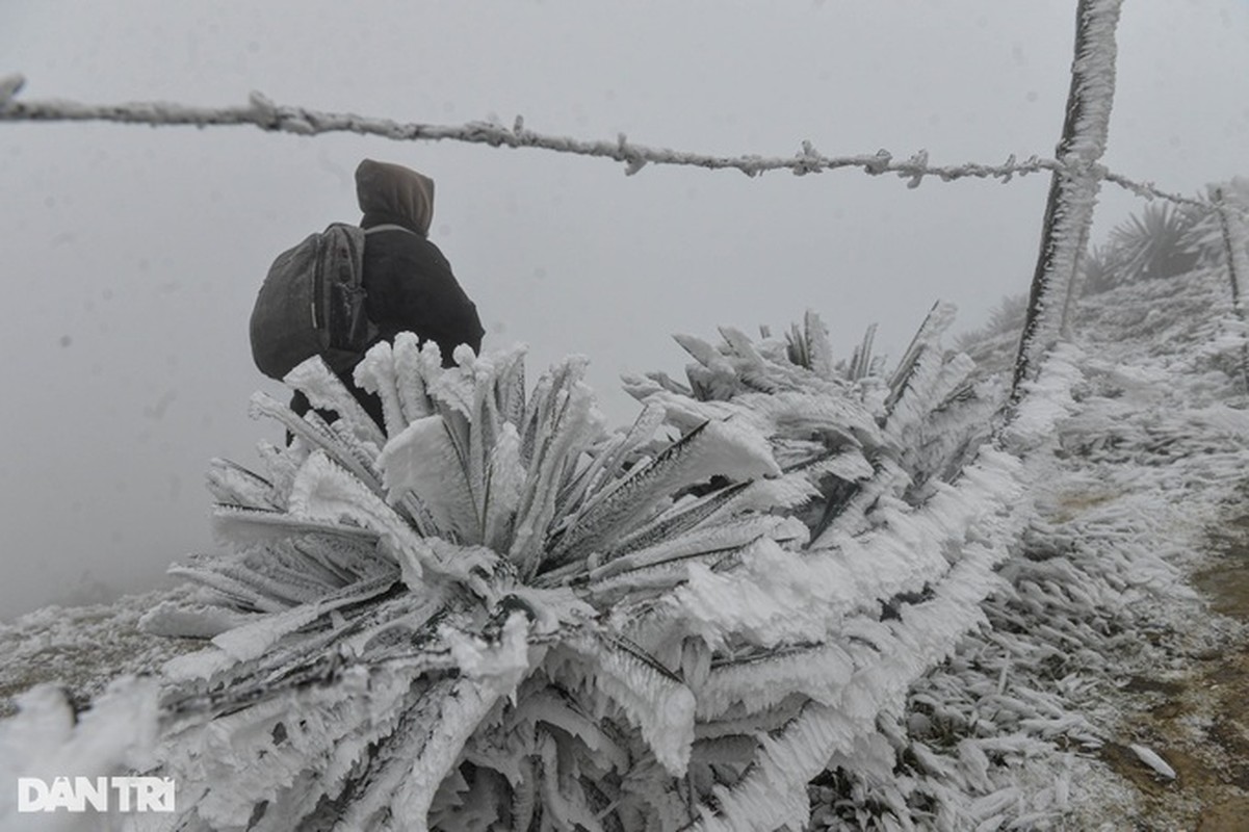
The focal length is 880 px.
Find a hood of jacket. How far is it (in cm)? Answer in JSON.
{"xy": [393, 197], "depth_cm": 235.2}
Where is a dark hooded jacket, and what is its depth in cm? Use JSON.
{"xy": [406, 271], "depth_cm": 221.4}
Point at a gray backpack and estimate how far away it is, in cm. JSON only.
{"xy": [314, 305], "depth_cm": 207.5}
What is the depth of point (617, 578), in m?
1.21
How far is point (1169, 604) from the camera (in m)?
1.79
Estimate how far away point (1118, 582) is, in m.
1.86
